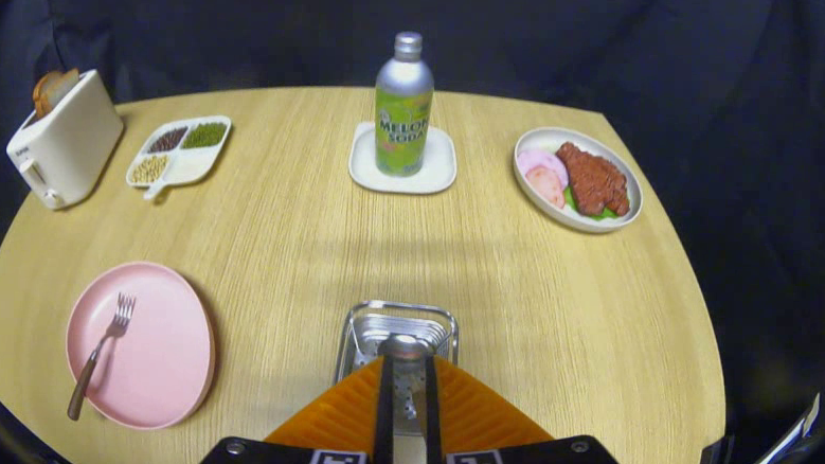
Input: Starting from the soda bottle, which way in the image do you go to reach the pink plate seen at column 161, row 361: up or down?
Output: down
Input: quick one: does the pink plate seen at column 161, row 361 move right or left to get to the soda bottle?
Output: right
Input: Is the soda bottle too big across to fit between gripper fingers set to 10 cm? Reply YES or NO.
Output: NO.
